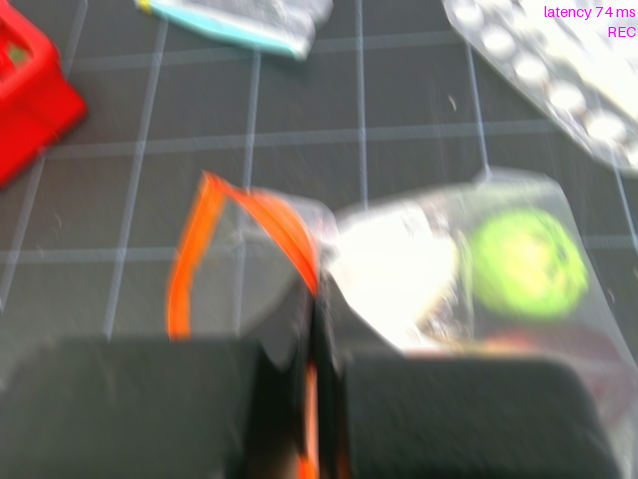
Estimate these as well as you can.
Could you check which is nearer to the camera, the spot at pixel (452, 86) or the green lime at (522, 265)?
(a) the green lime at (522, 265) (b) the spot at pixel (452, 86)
(a) the green lime at (522, 265)
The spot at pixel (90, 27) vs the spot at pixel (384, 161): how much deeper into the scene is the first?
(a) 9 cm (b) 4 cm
(a) 9 cm
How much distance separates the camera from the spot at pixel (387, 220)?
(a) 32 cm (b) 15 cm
(a) 32 cm
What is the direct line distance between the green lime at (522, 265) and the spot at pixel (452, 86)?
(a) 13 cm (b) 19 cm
(b) 19 cm
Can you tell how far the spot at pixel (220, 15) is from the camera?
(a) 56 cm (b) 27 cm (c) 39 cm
(c) 39 cm
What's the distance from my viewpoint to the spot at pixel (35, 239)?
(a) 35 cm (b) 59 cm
(a) 35 cm
